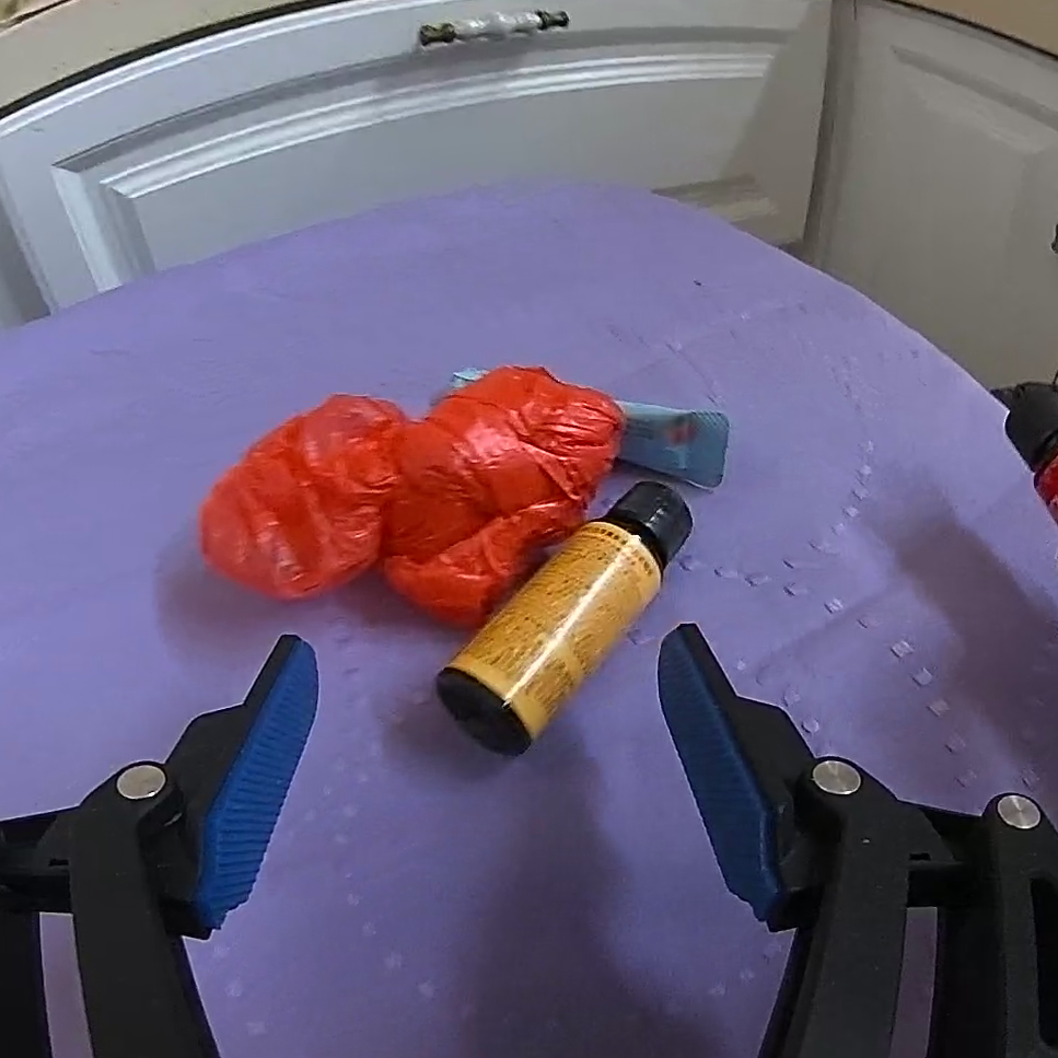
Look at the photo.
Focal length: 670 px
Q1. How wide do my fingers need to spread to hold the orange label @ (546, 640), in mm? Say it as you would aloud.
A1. twenty-two millimetres

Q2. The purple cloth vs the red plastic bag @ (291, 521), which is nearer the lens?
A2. the purple cloth

